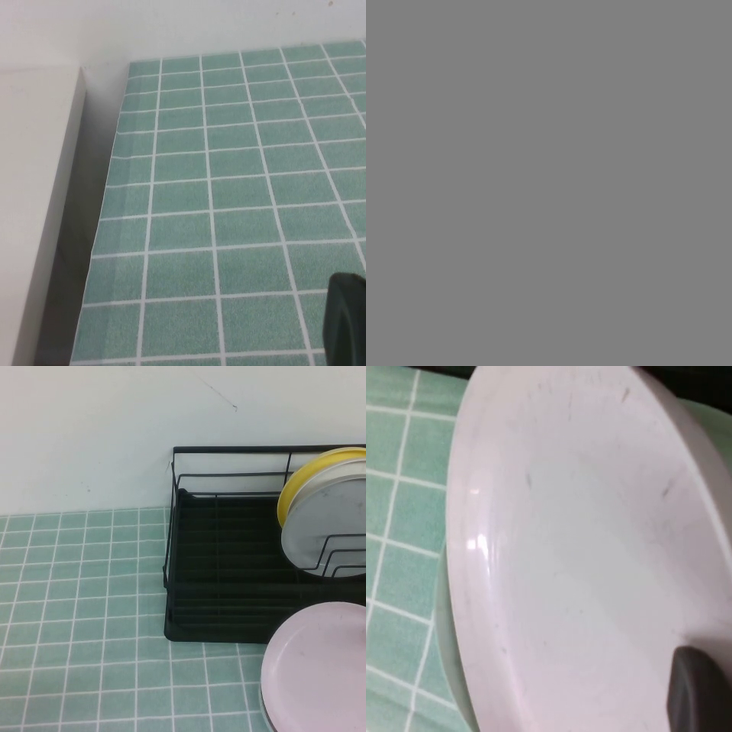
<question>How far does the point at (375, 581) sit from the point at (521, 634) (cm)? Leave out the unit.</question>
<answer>18.3</answer>
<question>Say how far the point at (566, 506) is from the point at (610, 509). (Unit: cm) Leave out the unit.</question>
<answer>3.2</answer>
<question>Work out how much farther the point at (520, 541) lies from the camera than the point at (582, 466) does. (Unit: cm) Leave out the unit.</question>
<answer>6.0</answer>
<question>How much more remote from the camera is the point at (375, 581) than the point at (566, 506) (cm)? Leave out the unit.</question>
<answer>18.7</answer>
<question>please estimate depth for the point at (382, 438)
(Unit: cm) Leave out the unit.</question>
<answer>36.5</answer>
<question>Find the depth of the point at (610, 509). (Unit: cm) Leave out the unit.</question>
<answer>16.2</answer>
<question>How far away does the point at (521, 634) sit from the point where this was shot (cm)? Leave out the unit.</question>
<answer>24.7</answer>
